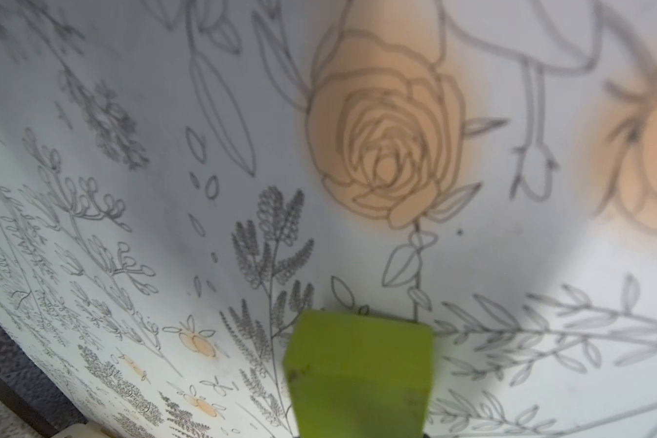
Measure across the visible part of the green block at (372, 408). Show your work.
Physical size ≈ 2.8 cm
Opposite edges: (290, 393), (424, 419)
Size in the image = √((424 − 290)² + (419 − 393)²) = 136 px
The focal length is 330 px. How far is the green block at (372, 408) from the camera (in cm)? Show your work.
Distance = focal length × physical size / size in the image = 330 × 2.8 / 136 = 6.8 cm
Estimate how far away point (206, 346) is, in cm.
12.6
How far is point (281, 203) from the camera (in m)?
0.071
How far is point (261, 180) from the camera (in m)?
0.069
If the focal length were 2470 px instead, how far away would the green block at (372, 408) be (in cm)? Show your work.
Distance = focal length × physical size / size in the image = 2470 × 2.8 / 136 = 50.9 cm
